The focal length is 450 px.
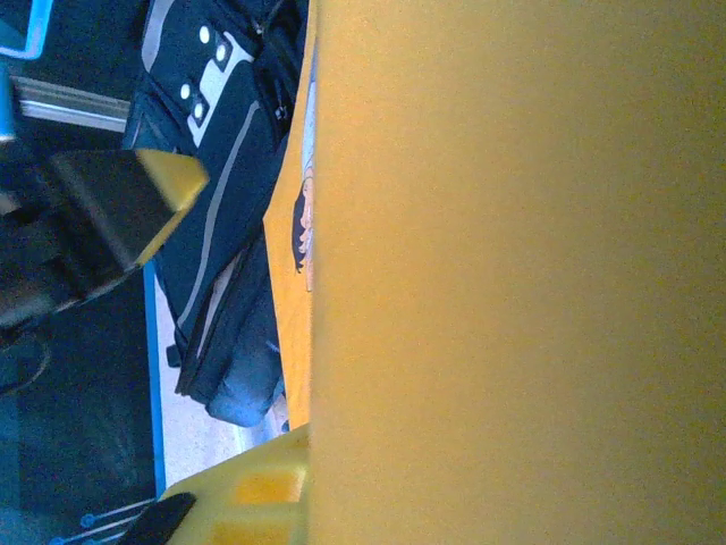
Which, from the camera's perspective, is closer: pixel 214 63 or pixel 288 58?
pixel 288 58

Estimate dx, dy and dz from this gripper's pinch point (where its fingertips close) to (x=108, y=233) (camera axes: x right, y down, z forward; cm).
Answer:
(-12.1, -5.5, 11.3)

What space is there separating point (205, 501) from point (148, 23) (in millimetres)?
554

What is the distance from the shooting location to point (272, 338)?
0.886 feet

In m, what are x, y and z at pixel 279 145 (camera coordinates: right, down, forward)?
(-0.053, -0.081, 0.275)

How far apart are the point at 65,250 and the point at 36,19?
513 millimetres

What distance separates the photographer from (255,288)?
27.4cm

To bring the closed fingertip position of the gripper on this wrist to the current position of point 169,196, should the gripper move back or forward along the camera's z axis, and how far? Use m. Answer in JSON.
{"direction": "forward", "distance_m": 0.125}

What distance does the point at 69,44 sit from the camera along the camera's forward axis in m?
0.583

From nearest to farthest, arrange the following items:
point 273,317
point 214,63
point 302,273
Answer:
point 302,273
point 273,317
point 214,63

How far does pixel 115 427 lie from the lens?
0.700 metres

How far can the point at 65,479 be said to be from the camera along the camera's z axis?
650 mm

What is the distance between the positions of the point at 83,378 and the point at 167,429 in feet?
0.531

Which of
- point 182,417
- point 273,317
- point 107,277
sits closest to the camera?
point 107,277

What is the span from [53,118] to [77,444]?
50.0 centimetres

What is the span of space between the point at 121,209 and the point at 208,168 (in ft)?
0.564

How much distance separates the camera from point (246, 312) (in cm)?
28.0

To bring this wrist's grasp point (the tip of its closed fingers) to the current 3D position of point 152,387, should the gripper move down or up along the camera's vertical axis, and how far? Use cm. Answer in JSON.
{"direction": "down", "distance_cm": 15.0}

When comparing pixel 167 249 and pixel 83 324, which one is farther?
pixel 83 324

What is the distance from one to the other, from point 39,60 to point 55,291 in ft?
1.934

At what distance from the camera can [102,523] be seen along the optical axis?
0.673 meters

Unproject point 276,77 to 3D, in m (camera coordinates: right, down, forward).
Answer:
(-0.061, -0.138, 0.306)

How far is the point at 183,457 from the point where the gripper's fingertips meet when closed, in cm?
60.4

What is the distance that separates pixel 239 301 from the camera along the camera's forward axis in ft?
0.914

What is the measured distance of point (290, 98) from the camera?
295mm

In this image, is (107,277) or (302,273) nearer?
(302,273)

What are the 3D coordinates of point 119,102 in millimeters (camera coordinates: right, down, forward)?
(-404, -288, 726)
